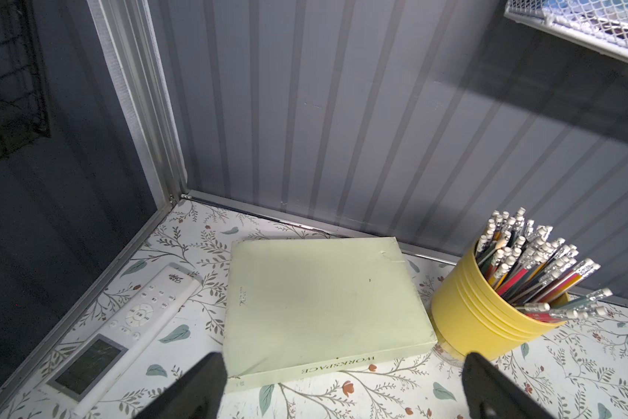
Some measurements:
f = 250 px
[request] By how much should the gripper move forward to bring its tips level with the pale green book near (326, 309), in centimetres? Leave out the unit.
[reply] 18.6
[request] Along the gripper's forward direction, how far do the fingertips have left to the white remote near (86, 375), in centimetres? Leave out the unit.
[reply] 9.7
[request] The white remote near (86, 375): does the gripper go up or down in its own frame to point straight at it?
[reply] down
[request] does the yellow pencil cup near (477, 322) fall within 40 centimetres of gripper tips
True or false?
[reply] True.
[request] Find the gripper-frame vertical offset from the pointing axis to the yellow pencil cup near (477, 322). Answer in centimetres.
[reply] down 14.1
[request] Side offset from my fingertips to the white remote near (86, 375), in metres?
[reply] left 0.259
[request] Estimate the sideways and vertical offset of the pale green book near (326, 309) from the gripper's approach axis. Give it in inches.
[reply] left 0.8, down 6.3
